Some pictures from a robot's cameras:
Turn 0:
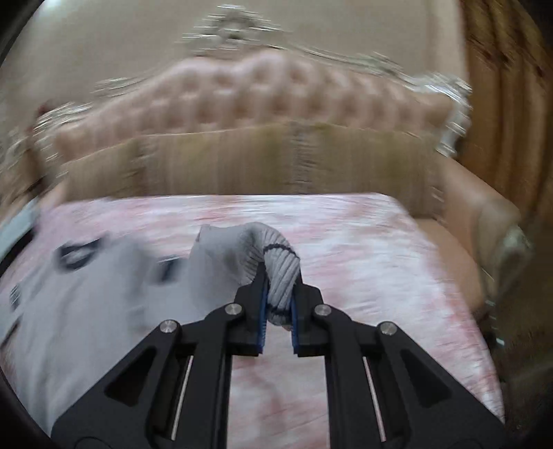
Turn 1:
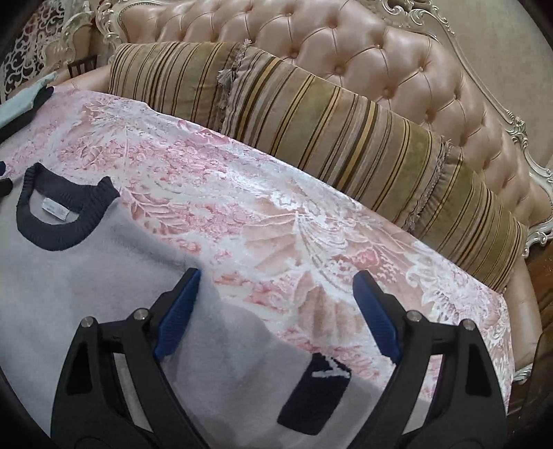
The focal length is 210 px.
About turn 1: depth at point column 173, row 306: 7.6 centimeters.
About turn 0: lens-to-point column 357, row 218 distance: 36.0 centimeters.
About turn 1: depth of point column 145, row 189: 14.9 centimeters.
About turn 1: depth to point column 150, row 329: 6.2 centimeters.
